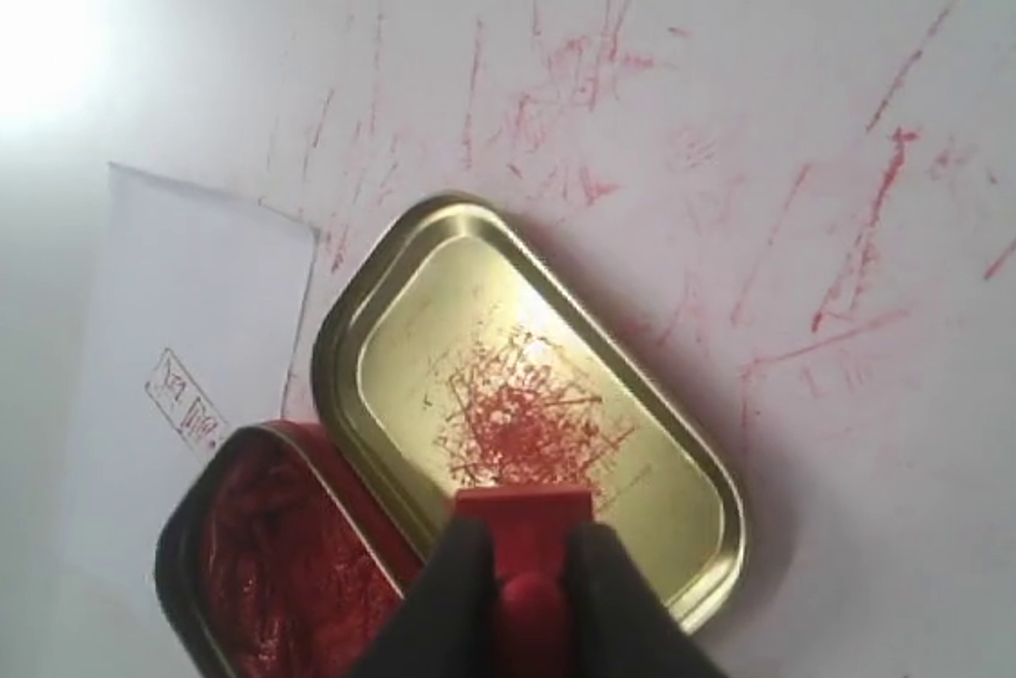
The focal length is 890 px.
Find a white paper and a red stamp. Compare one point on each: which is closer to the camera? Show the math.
White paper: at (185, 358), depth ≈ 30.2 cm
Red stamp: at (523, 525), depth ≈ 11.6 cm
Depths: 11.6 < 30.2
Closer: red stamp
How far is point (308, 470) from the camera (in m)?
0.252
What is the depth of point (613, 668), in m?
0.085
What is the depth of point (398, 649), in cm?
9.2
